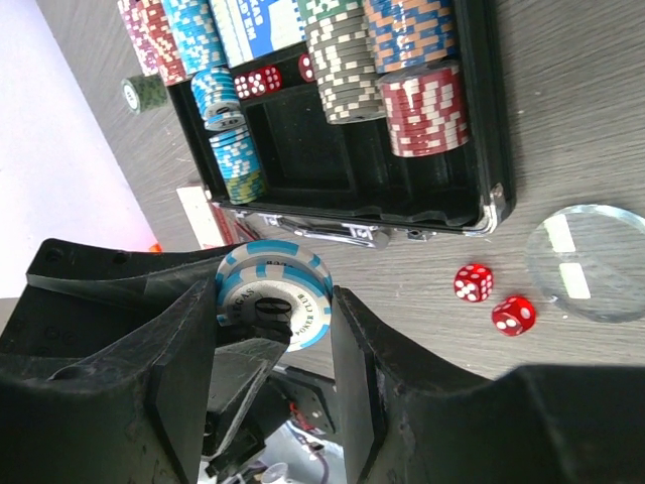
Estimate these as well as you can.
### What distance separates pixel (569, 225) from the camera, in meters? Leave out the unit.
0.231

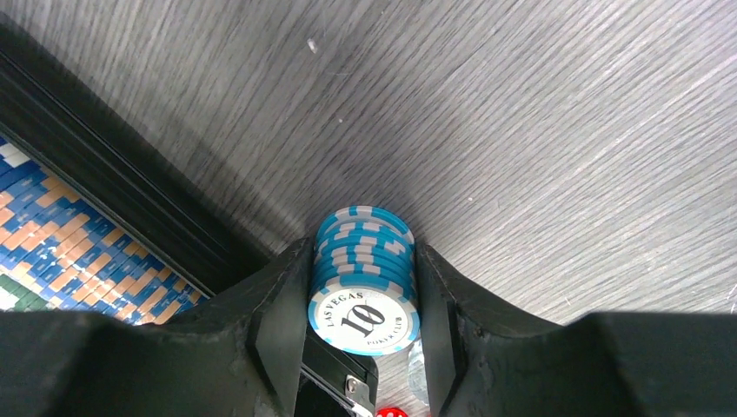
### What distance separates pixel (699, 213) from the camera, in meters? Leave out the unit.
0.127

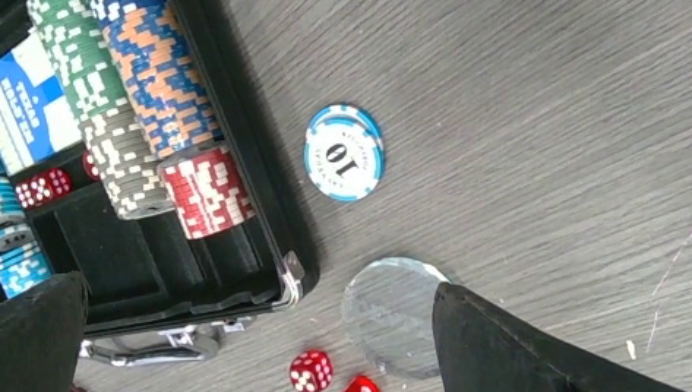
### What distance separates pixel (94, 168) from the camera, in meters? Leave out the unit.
0.349

